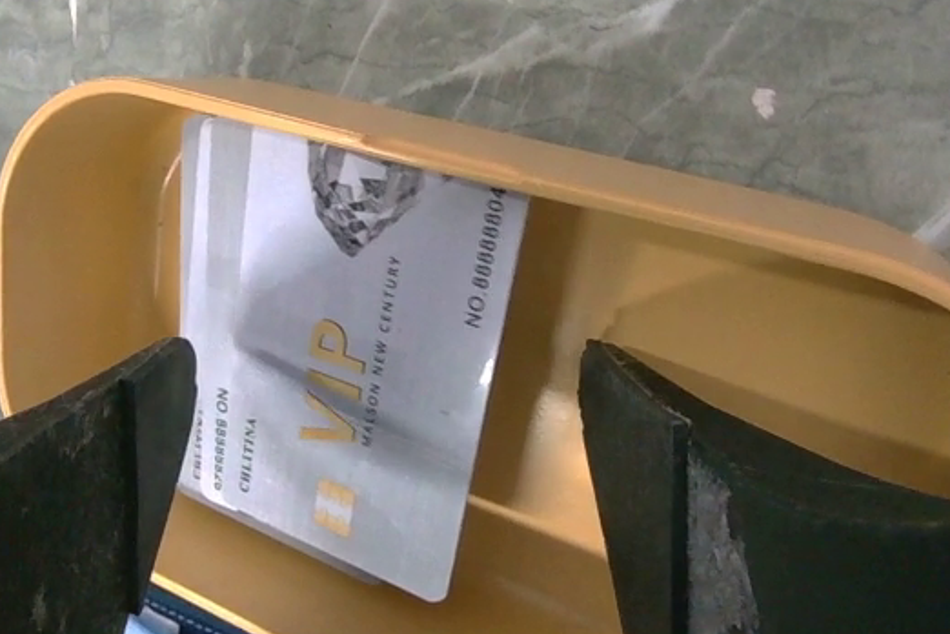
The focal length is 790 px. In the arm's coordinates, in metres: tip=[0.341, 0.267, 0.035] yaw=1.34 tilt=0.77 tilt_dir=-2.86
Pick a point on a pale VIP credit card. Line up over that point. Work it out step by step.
Pale VIP credit card: at (352, 250)
Going straight down, the gripper lands at: (386, 359)
Error right in the image ~ -0.004 m
Error up in the image ~ 0.021 m
Image right, in the arm's axes = (cos(yaw), sin(yaw)) = (cos(1.34), sin(1.34)) = (0.229, 0.973)
Image up, in the arm's axes = (-sin(yaw), cos(yaw)) = (-0.973, 0.229)
Move = error right * image right + error up * image up = -0.004 * (0.229, 0.973) + 0.021 * (-0.973, 0.229) = (-0.021, 0.001) m
Goal = tip + move = (0.341, 0.267) + (-0.021, 0.001) = (0.320, 0.268) m
Distance to move = sqrt((-0.021)**2 + 0.001**2) = 0.021 m
Lined up before the move (within 0.02 m)? 0.021 >= 0.02, so no
